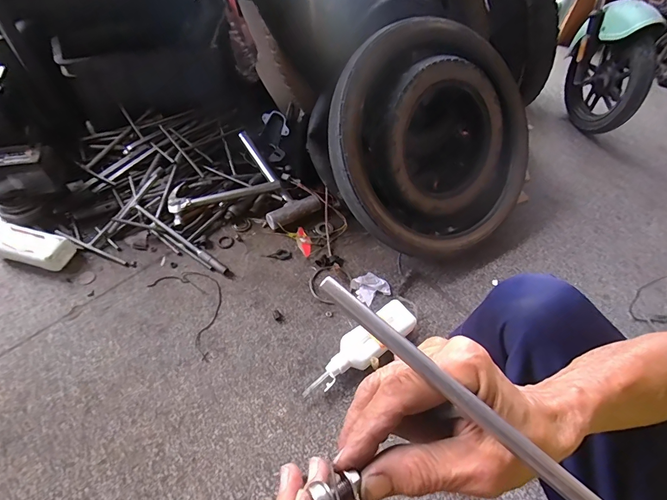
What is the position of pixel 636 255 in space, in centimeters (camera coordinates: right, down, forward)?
(88.0, 1.5, 102.6)

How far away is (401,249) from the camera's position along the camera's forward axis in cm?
86.5

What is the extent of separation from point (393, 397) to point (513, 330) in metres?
0.227

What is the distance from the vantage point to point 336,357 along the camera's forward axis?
734 millimetres

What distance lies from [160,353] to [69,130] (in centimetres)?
78.4

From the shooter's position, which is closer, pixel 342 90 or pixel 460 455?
pixel 460 455

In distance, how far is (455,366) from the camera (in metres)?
0.177

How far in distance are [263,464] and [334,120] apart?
68.0 centimetres

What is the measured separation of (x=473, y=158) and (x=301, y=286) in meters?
0.626

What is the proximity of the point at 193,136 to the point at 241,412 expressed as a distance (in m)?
0.818

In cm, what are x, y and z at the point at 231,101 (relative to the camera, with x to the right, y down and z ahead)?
(-32.1, -46.7, 114.7)

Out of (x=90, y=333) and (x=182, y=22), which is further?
(x=182, y=22)

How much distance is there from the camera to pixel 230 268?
2.891 ft

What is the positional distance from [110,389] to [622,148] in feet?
6.244

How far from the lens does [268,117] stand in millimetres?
1083

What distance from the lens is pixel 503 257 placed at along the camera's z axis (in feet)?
3.191

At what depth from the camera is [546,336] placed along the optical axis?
1.072 feet

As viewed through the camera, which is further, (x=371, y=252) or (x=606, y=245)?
(x=606, y=245)

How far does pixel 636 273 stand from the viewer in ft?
3.255

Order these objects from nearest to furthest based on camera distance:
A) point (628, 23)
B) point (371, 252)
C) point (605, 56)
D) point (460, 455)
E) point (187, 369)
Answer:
1. point (460, 455)
2. point (187, 369)
3. point (371, 252)
4. point (628, 23)
5. point (605, 56)

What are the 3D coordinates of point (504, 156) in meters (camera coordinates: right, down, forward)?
(0.478, -0.260, 0.996)

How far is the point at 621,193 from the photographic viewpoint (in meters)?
1.225

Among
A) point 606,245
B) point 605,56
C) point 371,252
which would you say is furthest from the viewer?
point 605,56
